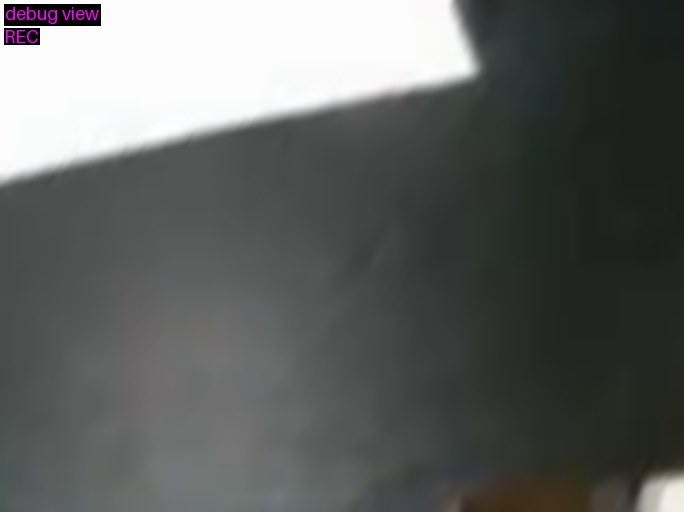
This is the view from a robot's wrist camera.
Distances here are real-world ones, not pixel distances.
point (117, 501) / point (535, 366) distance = 0.237m
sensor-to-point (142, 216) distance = 0.366m
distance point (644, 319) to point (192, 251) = 0.205m
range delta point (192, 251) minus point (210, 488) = -0.179m
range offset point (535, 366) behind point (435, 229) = 0.098m
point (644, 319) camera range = 0.457m
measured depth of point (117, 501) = 0.567m
